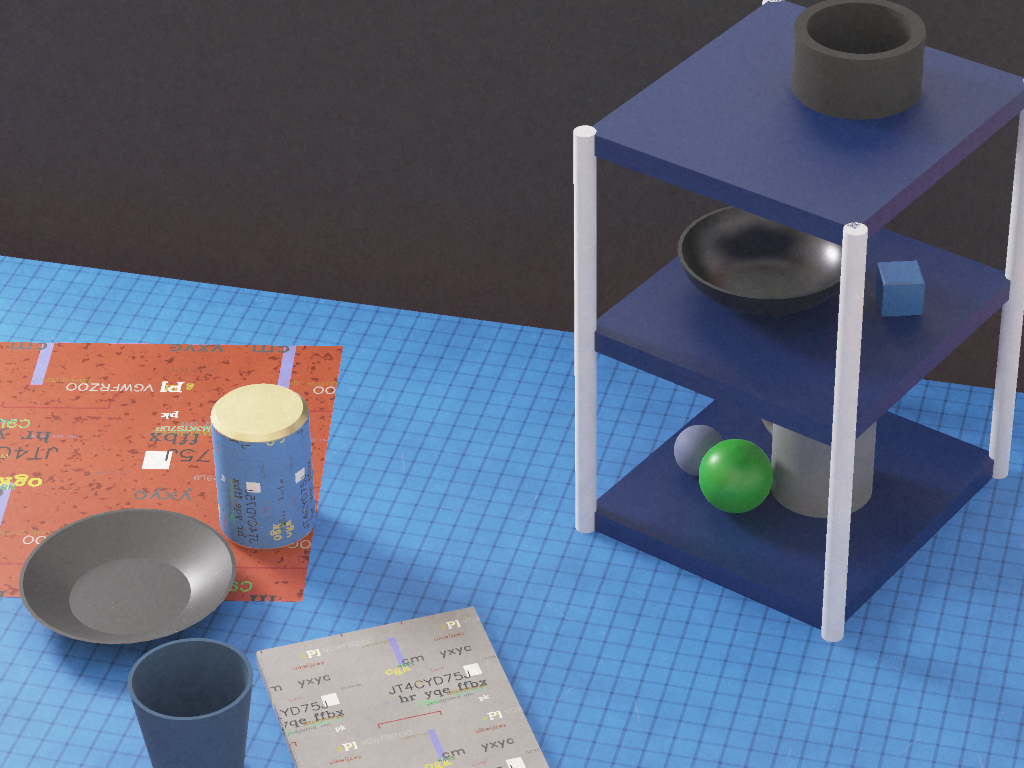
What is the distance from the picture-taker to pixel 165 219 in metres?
2.763

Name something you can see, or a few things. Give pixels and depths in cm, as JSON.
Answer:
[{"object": "ball", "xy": [735, 475], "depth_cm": 231.7}]

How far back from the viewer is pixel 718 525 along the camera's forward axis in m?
2.342

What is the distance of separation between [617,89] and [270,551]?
0.510m

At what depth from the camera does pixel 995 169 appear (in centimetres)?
251.5

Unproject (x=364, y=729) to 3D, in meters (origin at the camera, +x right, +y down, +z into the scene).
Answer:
(-0.104, 0.244, 2.166)

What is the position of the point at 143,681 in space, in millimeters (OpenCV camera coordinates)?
(-254, 205, 2117)

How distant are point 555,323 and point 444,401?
23.6 centimetres

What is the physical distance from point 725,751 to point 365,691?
0.261m

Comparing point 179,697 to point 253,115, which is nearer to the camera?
point 179,697

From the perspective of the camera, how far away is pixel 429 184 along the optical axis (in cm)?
266.7

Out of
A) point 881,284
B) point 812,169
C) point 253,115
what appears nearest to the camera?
point 812,169

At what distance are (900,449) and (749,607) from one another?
216mm

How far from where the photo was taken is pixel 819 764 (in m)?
2.146

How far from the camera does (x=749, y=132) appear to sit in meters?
2.163

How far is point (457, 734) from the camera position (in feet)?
7.088

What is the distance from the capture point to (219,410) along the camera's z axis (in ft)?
7.597
